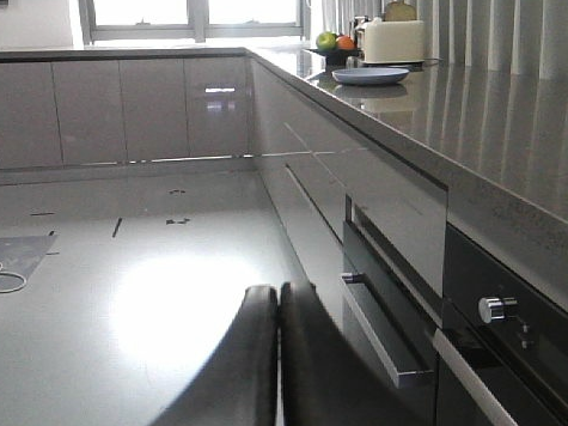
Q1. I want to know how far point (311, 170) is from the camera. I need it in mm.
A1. ~1956 mm

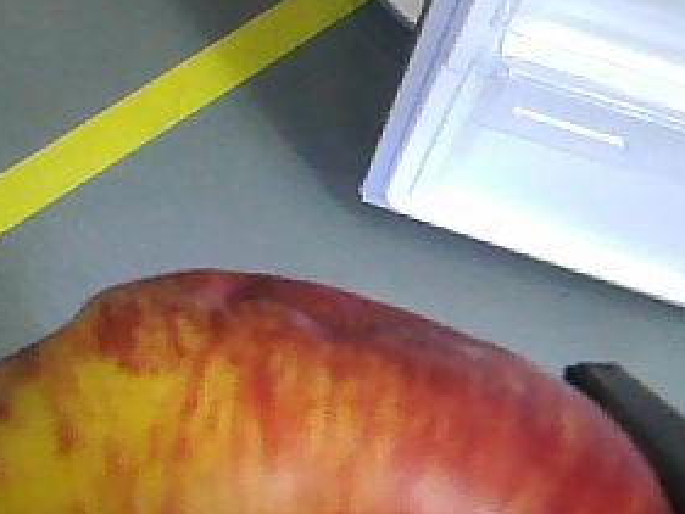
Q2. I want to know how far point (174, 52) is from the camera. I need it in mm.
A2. ~1232 mm

